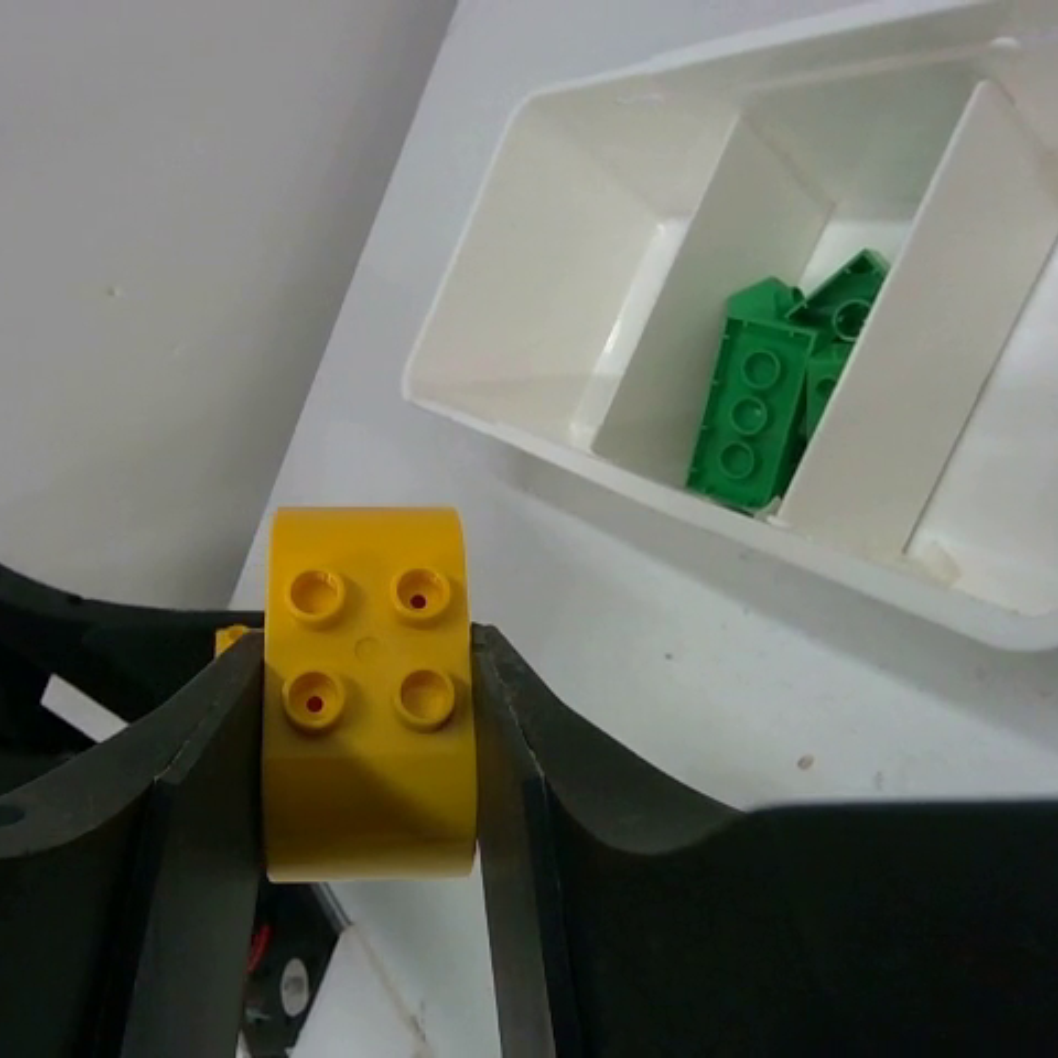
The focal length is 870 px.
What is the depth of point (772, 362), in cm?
28.4
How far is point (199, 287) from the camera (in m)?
0.739
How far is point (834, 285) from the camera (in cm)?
27.9
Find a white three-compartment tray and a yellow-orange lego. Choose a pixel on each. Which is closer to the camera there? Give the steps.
White three-compartment tray: pixel (926, 137), depth ~ 25.6 cm
Yellow-orange lego: pixel (369, 717), depth ~ 12.5 cm
Compare the depths: 12.5 < 25.6
Answer: yellow-orange lego
